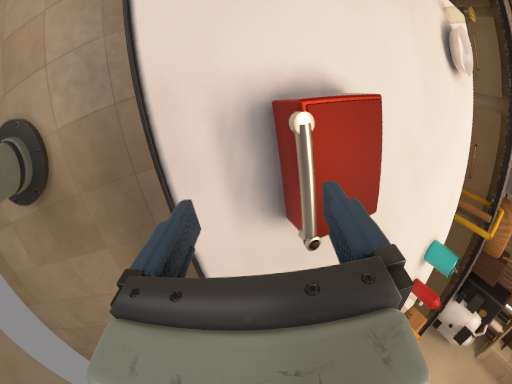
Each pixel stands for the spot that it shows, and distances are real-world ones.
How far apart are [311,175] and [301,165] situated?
14 mm

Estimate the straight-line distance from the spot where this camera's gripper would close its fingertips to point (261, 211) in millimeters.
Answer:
162

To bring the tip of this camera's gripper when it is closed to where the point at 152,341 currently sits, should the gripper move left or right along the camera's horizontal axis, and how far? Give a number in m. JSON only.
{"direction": "left", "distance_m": 0.030}

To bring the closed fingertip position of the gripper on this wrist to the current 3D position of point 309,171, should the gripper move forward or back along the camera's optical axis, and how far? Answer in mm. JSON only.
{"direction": "forward", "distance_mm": 44}

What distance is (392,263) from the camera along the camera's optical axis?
66 mm

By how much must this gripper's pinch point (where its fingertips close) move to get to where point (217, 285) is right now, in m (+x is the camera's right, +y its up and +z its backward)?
(-0.014, -0.019, 0.090)

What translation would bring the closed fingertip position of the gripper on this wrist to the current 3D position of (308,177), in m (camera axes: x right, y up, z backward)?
(0.049, 0.025, -0.047)

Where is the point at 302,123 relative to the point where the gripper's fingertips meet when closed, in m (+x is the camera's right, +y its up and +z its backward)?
(0.040, 0.072, -0.026)

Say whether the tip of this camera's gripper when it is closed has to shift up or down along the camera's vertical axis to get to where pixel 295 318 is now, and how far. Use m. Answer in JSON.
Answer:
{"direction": "down", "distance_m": 0.022}

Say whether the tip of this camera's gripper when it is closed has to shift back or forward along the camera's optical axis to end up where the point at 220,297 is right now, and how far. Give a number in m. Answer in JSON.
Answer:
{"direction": "back", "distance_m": 0.095}

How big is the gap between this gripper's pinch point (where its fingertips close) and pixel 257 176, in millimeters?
141

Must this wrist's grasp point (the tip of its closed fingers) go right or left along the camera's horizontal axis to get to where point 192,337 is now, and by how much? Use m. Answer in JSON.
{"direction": "left", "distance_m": 0.018}

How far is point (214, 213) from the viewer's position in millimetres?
291

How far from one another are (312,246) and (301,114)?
14.4 cm

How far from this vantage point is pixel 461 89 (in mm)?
402

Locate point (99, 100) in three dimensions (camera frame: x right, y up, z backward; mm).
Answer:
(-711, 416, -713)

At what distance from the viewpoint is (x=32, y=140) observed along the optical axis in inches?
23.33

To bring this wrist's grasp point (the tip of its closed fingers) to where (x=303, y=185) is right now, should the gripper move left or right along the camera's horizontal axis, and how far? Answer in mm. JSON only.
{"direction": "right", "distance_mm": 46}

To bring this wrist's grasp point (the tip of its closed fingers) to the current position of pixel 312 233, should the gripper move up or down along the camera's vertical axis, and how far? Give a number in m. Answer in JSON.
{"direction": "down", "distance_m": 0.036}
